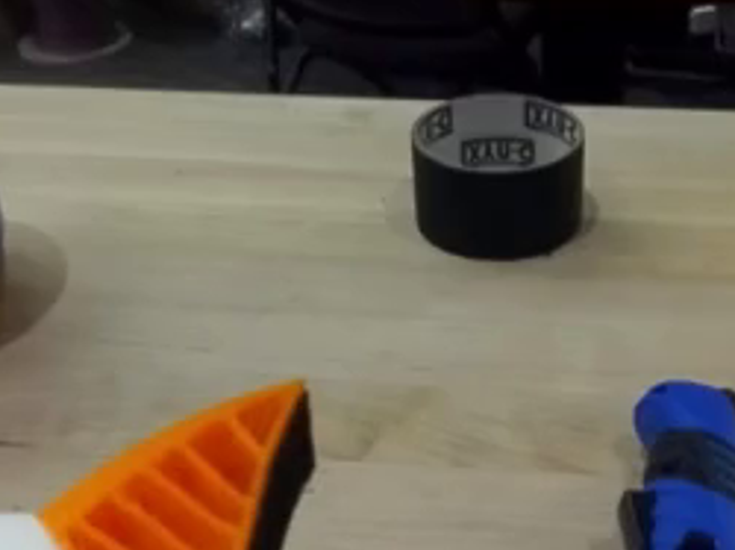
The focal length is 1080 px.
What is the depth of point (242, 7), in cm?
318.2
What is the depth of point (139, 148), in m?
0.608
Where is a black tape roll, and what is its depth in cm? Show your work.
Pixel: (498, 142)
Edge pixels: (416, 176), (580, 176)
Apparent size = 580 − 416 = 164 px
Real size ≈ 7.8 cm
Depth = focal length × real size ÷ apparent size = 1080 × 7.8 ÷ 164 = 51.4 cm
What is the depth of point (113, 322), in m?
0.479
